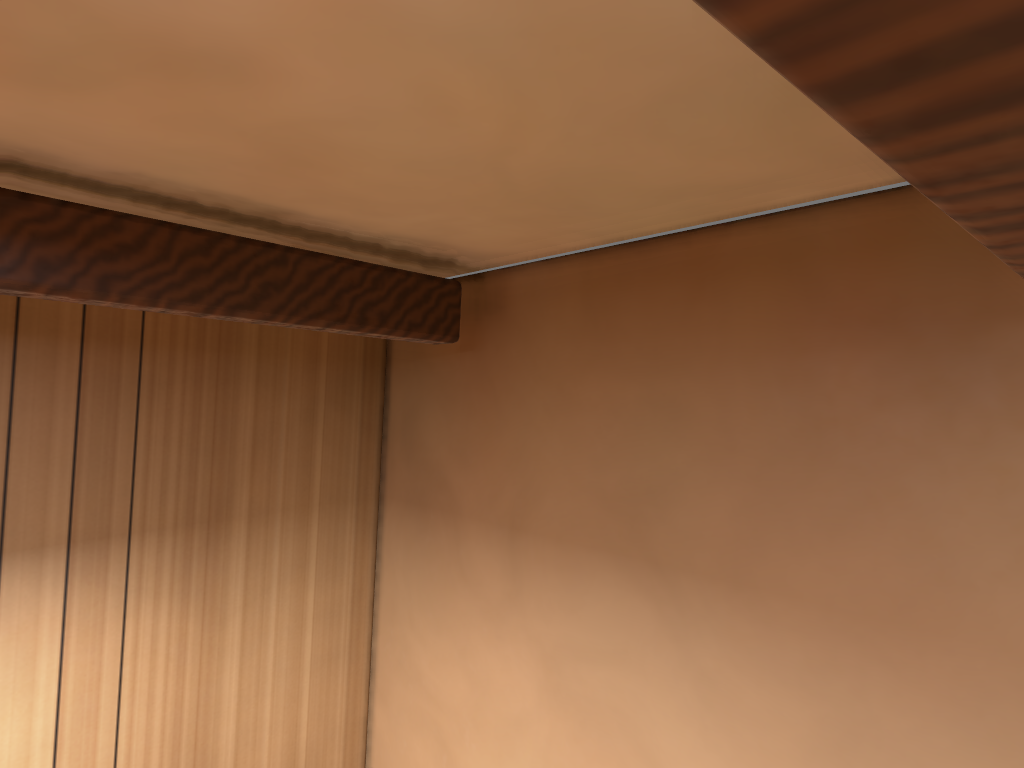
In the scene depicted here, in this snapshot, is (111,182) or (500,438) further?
(500,438)

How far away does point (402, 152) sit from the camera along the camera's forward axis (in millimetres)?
932

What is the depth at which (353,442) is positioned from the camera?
2.045 metres

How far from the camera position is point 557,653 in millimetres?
1462

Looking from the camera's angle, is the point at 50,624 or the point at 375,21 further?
the point at 50,624

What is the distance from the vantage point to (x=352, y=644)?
204.7 cm

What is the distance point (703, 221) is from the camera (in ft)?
3.952

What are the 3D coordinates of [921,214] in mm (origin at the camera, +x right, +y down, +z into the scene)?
(629, -260, 947)

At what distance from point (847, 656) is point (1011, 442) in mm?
412

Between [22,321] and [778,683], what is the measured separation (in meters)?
1.809

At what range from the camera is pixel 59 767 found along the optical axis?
1525 millimetres

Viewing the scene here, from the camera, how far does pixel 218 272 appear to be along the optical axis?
4.056 feet

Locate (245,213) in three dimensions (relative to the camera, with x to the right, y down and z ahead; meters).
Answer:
(-0.558, -0.357, 1.290)

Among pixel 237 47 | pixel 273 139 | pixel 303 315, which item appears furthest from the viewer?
pixel 303 315

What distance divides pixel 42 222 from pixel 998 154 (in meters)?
1.291

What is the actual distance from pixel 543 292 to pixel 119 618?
139.0 cm

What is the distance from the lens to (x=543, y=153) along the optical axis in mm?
912

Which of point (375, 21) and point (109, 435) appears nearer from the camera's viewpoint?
point (375, 21)

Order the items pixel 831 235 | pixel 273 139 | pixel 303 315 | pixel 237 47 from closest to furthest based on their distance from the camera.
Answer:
pixel 237 47, pixel 273 139, pixel 831 235, pixel 303 315

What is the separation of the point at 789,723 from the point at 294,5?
1253 mm

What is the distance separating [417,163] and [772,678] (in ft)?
3.478

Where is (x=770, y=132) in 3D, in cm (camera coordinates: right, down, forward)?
(34.0, -33.1, 81.1)

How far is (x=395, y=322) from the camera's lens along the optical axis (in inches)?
59.31
